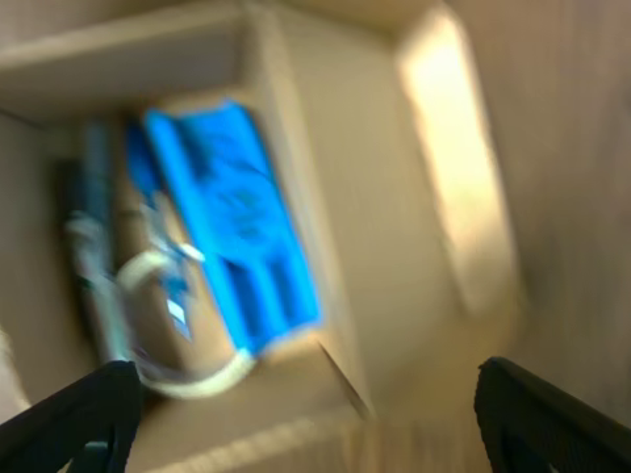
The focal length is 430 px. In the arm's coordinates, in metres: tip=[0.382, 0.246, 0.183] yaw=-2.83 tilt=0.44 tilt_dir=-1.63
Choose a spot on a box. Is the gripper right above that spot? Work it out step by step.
Box: at (312, 66)
Going straight down, the gripper lands at: (260, 291)
Offset right in the image ≈ 0.022 m
Offset up in the image ≈ 0.114 m
Image right, in the arm's axes = (cos(yaw), sin(yaw)) = (cos(-2.83), sin(-2.83)) = (-0.952, -0.307)
Image up, in the arm's axes = (-sin(yaw), cos(yaw)) = (0.307, -0.952)
Move = offset right · image right + offset up · image up = 0.022 · (-0.952, -0.307) + 0.114 · (0.307, -0.952) = (0.014, -0.115) m
Goal = tip + move = (0.382, 0.246) + (0.014, -0.115) = (0.396, 0.131) m
Length of the move = √(0.014² + (-0.115)²) = 0.116 m
Lined up (within 0.02 m)? 0.116 ≥ 0.02, so no
